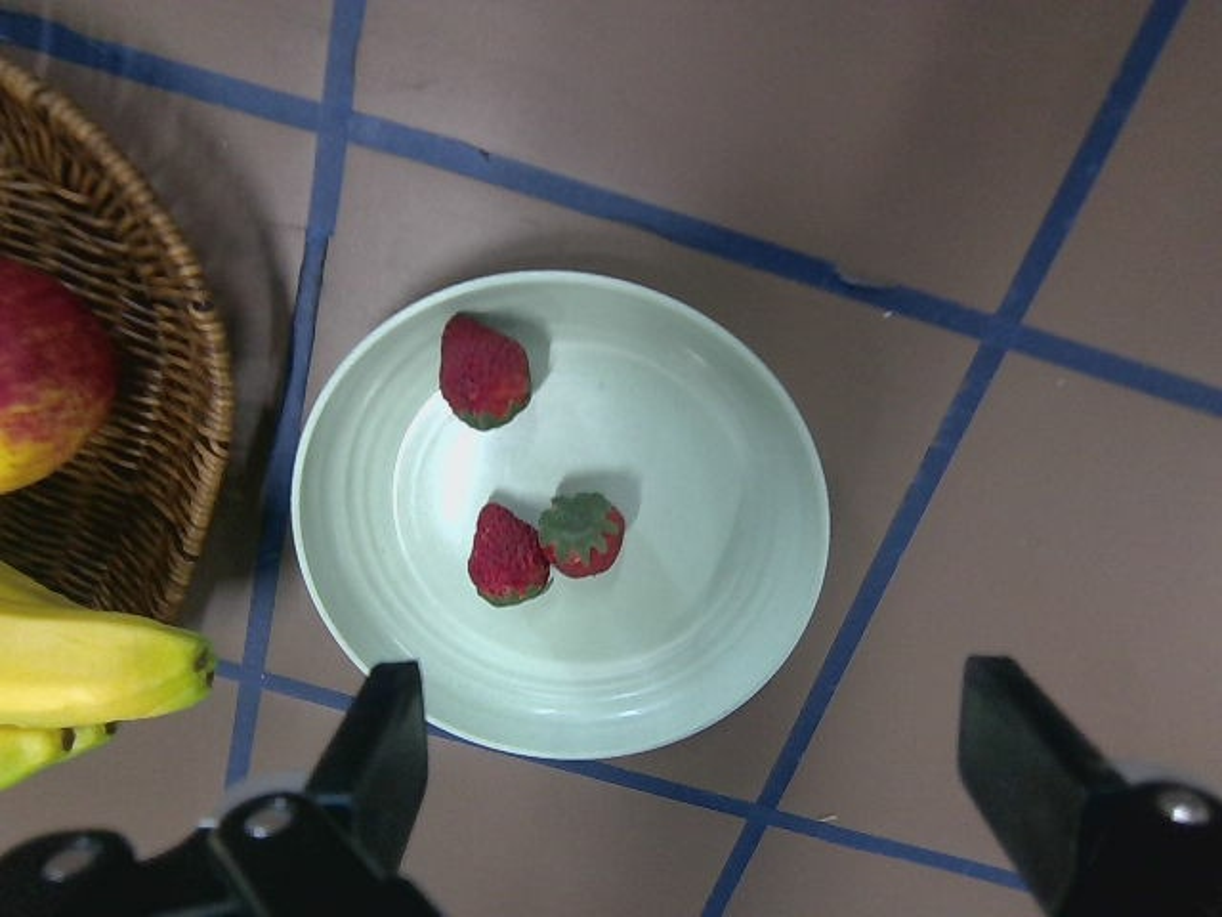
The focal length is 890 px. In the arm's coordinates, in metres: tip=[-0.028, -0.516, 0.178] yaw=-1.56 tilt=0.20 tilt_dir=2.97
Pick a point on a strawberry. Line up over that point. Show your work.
Strawberry: pixel (485, 367)
Going straight down, the gripper lands at: (685, 379)
Offset right in the picture ≈ -0.066 m
Offset up in the picture ≈ 0.010 m
Picture right, in the arm's axes = (cos(yaw), sin(yaw)) = (cos(-1.56), sin(-1.56)) = (0.011, -1.000)
Picture up, in the arm's axes = (-sin(yaw), cos(yaw)) = (1.000, 0.011)
Move = offset right · picture right + offset up · picture up = -0.066 · (0.011, -1.000) + 0.010 · (1.000, 0.011) = (0.009, 0.066) m
Goal = tip + move = (-0.028, -0.516) + (0.009, 0.066) = (-0.019, -0.450) m
Distance to move = √(0.009² + 0.066²) = 0.067 m
Lined up already (within 0.02 m)? 0.067 ≥ 0.02, so no
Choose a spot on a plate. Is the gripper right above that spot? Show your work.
Plate: pixel (652, 411)
Going straight down, the gripper lands at: (685, 379)
Offset right in the picture ≈ -0.011 m
Offset up in the picture ≈ -0.014 m
Picture right, in the arm's axes = (cos(yaw), sin(yaw)) = (cos(-1.56), sin(-1.56)) = (0.011, -1.000)
Picture up, in the arm's axes = (-sin(yaw), cos(yaw)) = (1.000, 0.011)
Move = offset right · picture right + offset up · picture up = -0.011 · (0.011, -1.000) + (-0.014) · (1.000, 0.011) = (-0.014, 0.011) m
Goal = tip + move = (-0.028, -0.516) + (-0.014, 0.011) = (-0.042, -0.505) m
Distance to move = √((-0.014)² + 0.011²) = 0.018 m
Lined up (within 0.02 m)? 0.018 < 0.02, so yes
